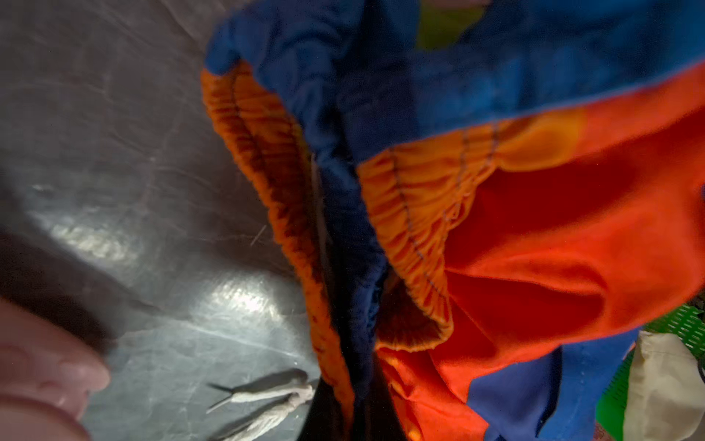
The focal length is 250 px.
- Please report the distance between the lens and pixel [263, 318]. Use inches. Answer in a sentence.
- Its depth is about 4.3 inches.
- How far from the camera would you say pixel [165, 93] is in inches? Tell me briefly.
- Depth: 2.8 inches.
- Depth of pixel [194, 96] from the viewer in inches? Tell me briefly.
- 2.9 inches or so.
- Pixel [304, 353] vs pixel [72, 150]: how much deeper into the scene is the first in inches? Tell me briefly.
- Around 2.5 inches deeper.
- Say how far pixel [304, 353] is from pixel [194, 96]. Use inches. Tell me briefly.
- Roughly 4.6 inches.
